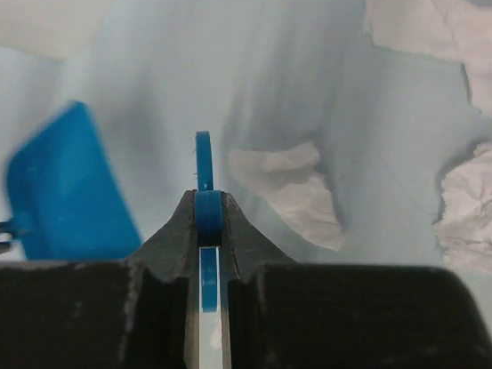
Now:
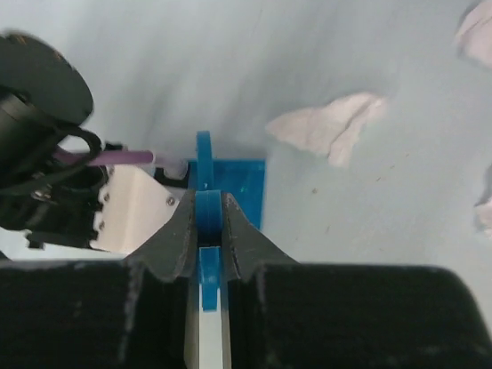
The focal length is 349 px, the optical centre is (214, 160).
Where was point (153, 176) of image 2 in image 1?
hidden
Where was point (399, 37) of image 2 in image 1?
[303, 43]
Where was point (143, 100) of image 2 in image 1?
hidden
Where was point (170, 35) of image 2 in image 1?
[96, 103]
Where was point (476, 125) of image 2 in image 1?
[411, 124]
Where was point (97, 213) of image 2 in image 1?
out of view
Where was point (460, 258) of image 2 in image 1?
hidden
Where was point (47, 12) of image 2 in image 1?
[2, 108]
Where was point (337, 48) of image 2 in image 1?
[245, 73]
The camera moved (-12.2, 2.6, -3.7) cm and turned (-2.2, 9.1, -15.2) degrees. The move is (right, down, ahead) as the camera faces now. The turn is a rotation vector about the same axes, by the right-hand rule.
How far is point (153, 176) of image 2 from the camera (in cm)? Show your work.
In image 1: hidden, so can't triangulate
Estimated depth ~ 22.5 cm
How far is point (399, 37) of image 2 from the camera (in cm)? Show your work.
In image 1: (303, 43)
Lens distortion: small
Without the rotation = (303, 43) rotated by (2.2, -9.1, 15.2) degrees = (276, 52)
Disparity in x = 276 - 399 = -123 px
Pixels from centre = 276 - 214 = 62 px
Depth = (focal length * move right - pixels from centre * move ahead) / disparity = (349 * (-12.2) - 62 * (-3.7)) / (-123) = (-4257.8 - (-229.4)) / (-123) = -4028.4 / (-123) = 32.8 cm
